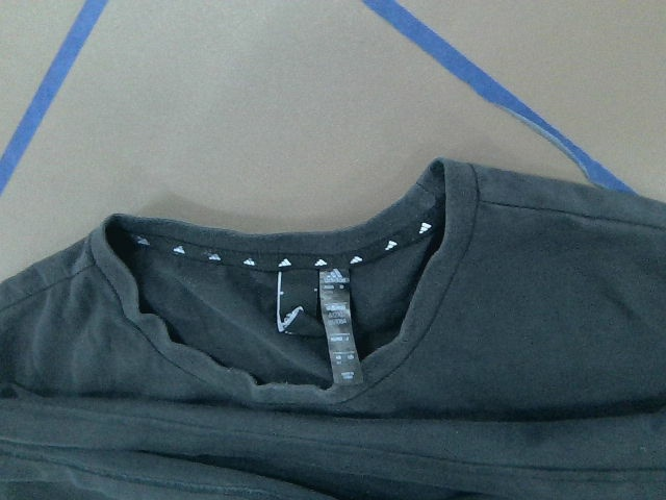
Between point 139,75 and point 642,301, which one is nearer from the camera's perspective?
point 642,301

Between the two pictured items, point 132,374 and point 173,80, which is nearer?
point 173,80

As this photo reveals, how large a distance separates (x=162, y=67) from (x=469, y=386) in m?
0.23

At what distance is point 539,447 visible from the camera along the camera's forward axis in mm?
238

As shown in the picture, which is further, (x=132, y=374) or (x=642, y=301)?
(x=132, y=374)

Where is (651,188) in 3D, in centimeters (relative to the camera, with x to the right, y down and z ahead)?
(15.8, -3.0, 23.9)

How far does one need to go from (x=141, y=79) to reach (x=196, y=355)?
0.504ft

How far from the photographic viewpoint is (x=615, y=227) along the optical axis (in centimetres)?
22.5

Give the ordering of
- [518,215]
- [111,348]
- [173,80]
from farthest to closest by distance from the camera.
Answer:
[111,348], [173,80], [518,215]

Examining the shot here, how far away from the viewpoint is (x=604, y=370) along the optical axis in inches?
9.40

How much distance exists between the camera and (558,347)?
0.24m

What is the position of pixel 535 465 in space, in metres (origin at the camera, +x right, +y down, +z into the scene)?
(0.099, 0.107, 0.237)

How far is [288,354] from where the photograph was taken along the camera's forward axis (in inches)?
10.34

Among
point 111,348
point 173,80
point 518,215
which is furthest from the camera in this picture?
point 111,348

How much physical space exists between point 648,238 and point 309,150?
0.556 feet

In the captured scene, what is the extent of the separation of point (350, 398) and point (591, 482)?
0.405 feet

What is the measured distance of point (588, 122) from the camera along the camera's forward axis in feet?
0.78

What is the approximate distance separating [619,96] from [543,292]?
0.10m

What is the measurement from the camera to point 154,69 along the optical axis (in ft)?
0.83

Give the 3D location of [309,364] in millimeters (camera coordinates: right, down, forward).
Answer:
(-13, 63, 261)

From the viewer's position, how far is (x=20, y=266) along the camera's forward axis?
279mm

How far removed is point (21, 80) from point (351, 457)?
0.27 metres

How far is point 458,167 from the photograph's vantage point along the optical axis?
0.22 m
